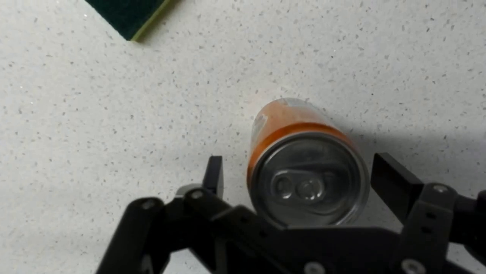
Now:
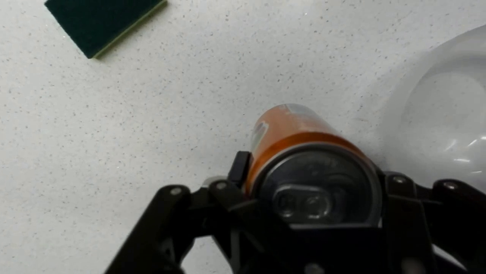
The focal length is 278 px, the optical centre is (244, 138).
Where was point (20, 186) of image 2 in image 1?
[53, 243]
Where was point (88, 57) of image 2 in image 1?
[126, 38]
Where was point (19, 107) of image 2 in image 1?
[37, 132]
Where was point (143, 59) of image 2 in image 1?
[209, 31]
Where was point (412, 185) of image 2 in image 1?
on the gripper
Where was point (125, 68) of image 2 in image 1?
[182, 49]
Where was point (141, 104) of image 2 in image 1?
[210, 101]
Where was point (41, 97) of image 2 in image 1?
[66, 113]
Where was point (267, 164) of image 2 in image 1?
moved
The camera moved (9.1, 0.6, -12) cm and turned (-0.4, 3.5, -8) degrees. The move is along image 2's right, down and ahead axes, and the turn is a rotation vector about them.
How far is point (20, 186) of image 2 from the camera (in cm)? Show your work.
Same point in image 1: (53, 243)
Lens distortion: small
Without the rotation = (53, 243) rotated by (0.4, -3.5, 8) degrees = (14, 216)
Parallax in y = 216 - 186 = 30 px
Pixels from centre = 216 - 138 = 78 px
Depth = (focal length * move down - pixels from centre * move ahead) / parallax = (278 * 0.6 - 78 * (-12)) / 30 = (166.8 - (-936)) / 30 = 1102.8 / 30 = 36.8 cm
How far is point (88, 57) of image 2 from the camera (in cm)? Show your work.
Same point in image 1: (126, 38)
Lens distortion: small
Without the rotation = (126, 38) rotated by (0.4, -3.5, 8) degrees = (121, 16)
Parallax in y = 16 - 57 = -41 px
Pixels from centre = 16 - 138 = -122 px
Depth = (focal length * move down - pixels from centre * move ahead) / parallax = (278 * 0.6 - (-122) * (-12)) / (-41) = (166.8 - 1464) / (-41) = -1297.2 / (-41) = 31.6 cm
